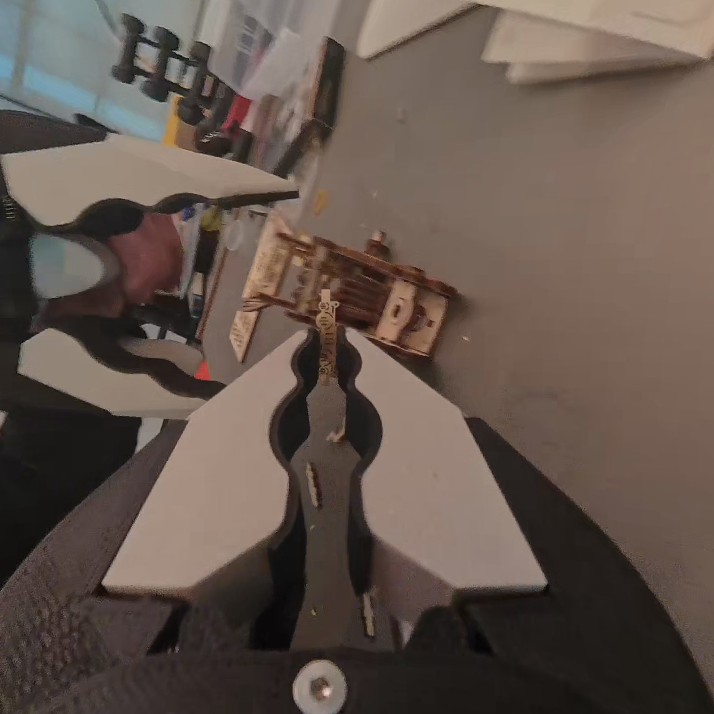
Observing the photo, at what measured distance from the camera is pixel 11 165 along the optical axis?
0.15 metres

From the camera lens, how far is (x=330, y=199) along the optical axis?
38.7cm

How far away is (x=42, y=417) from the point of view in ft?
0.98

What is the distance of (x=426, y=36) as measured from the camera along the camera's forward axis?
0.996ft

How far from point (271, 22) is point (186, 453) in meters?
0.55

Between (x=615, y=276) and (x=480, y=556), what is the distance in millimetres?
112

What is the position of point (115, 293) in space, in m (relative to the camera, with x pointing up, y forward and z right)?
(0.030, 0.216, -0.119)

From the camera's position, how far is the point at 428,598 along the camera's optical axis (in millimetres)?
65

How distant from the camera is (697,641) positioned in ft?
0.34

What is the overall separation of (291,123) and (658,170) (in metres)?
0.40

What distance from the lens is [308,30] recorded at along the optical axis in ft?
1.66

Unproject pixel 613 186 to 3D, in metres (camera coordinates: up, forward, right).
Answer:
(0.054, 0.156, 0.082)

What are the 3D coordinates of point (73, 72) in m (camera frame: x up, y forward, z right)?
(2.634, 4.192, -2.661)

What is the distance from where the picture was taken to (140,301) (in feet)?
0.75

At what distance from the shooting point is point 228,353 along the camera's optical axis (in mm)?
581
